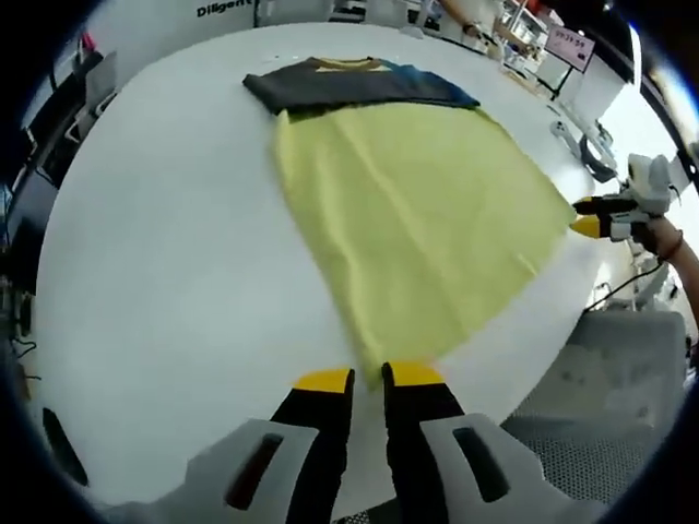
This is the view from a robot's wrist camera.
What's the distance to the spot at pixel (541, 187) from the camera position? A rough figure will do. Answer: Roughly 24 cm from the viewpoint.
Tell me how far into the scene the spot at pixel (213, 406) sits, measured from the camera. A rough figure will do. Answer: Depth: 10 cm.
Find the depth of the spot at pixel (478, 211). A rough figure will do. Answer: About 18 cm.
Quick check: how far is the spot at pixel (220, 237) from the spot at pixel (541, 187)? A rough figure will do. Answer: Just about 38 cm.
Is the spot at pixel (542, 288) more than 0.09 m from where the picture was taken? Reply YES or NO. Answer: YES
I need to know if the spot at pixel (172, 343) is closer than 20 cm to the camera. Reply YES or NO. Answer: YES
